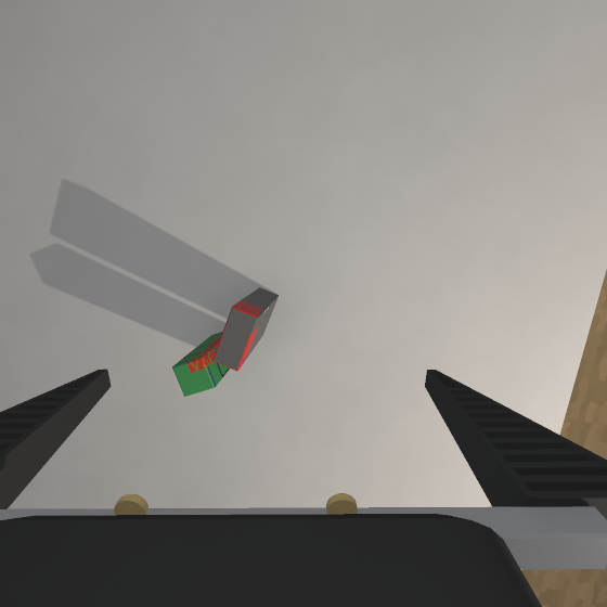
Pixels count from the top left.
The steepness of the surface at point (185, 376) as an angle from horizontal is 0°.
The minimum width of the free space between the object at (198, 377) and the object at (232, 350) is 7 mm.
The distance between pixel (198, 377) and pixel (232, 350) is 30 mm.
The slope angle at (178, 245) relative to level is 0°.
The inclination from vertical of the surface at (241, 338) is 90°.
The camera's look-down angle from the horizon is 79°.
